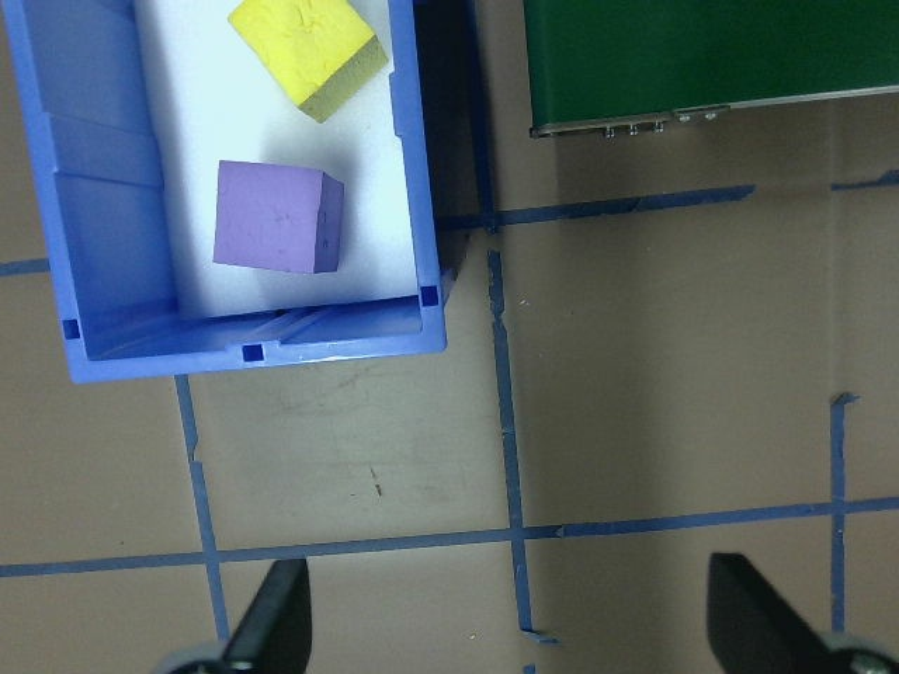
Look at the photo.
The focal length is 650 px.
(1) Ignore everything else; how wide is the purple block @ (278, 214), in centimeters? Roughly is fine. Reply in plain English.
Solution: My estimate is 7 centimeters.
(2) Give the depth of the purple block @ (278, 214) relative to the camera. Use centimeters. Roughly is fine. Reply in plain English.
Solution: 37 centimeters or so.
